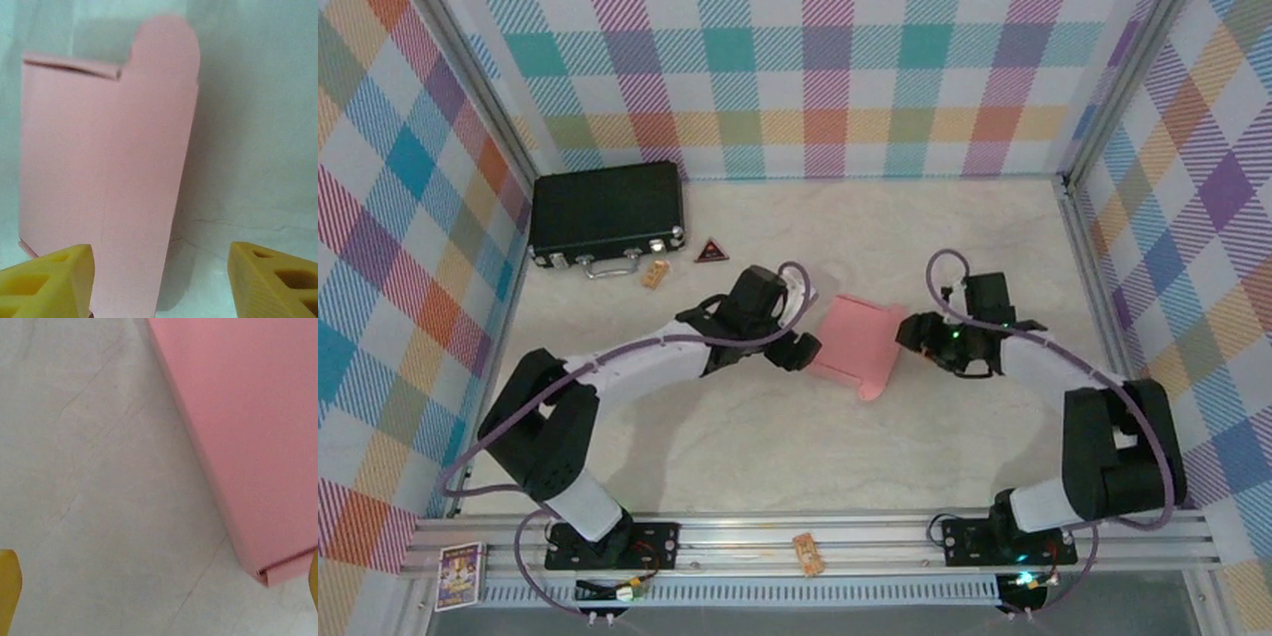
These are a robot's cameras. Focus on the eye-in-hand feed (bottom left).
### Distance, please: fingertips to the box located at (294, 400).
A. 0.01 metres
B. 0.05 metres
C. 0.10 metres
D. 0.02 metres
C

